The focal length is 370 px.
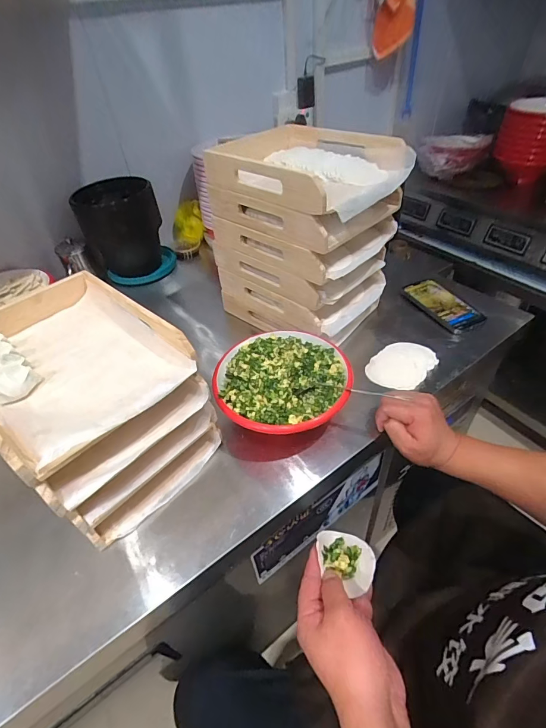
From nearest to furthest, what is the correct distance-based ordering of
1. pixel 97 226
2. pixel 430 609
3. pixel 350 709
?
pixel 350 709
pixel 430 609
pixel 97 226

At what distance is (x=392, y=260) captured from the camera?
123.4 cm

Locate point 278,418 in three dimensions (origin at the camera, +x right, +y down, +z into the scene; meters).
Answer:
(0.007, 0.070, 0.478)

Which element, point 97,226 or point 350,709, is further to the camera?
point 97,226

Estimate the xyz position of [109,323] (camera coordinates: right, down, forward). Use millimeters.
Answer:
(-219, -55, 498)

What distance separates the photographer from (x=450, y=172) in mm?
1280

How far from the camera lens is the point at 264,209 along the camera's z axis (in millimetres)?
551

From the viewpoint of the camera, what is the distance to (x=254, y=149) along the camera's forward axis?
65.1 centimetres

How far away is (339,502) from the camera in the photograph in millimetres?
608

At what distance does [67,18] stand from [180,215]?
41.3 centimetres

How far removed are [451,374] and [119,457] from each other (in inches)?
20.25

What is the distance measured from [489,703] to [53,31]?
3.765ft

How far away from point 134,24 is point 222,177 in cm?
46.3

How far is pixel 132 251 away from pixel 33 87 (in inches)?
14.06

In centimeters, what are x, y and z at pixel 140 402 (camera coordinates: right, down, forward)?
(-13.8, 4.0, 38.5)

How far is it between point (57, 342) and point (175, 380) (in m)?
0.19

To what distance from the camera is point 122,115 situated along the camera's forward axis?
0.90m

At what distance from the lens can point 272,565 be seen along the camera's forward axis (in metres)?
0.58

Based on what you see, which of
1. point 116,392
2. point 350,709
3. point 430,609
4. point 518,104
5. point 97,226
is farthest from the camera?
point 518,104

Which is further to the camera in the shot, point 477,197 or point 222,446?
point 477,197

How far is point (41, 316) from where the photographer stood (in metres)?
0.51

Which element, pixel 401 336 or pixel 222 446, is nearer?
pixel 222 446

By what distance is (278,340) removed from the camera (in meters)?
0.56
